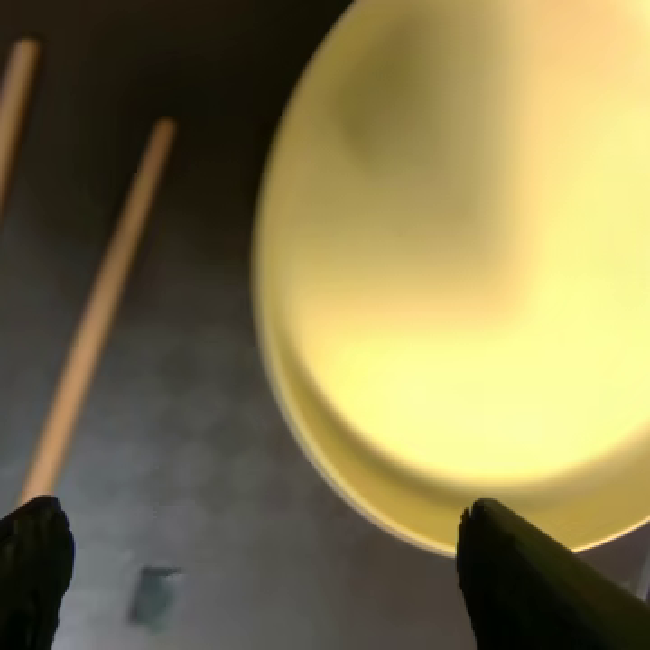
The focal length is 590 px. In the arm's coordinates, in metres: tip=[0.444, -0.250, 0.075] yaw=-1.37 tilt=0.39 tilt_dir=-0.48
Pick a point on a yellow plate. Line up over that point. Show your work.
Yellow plate: pixel (538, 244)
Spot straight below the gripper: (187, 405)
Error right in the picture ≈ 0.109 m
Error up in the picture ≈ 0.046 m
Picture right, in the arm's axes = (cos(yaw), sin(yaw)) = (cos(-1.37), sin(-1.37)) = (0.199, -0.980)
Picture up, in the arm's axes = (-sin(yaw), cos(yaw)) = (0.980, 0.199)
Move = error right × picture right + error up × picture up = 0.109 × (0.199, -0.980) + 0.046 × (0.980, 0.199) = (0.067, -0.098) m
Target = tip + move = (0.444, -0.250) + (0.067, -0.098) = (0.511, -0.348) m
Length of the move = √(0.067² + (-0.098)²) = 0.119 m
Lined up to begin with (within 0.02 m)? 0.119 ≥ 0.02, so no
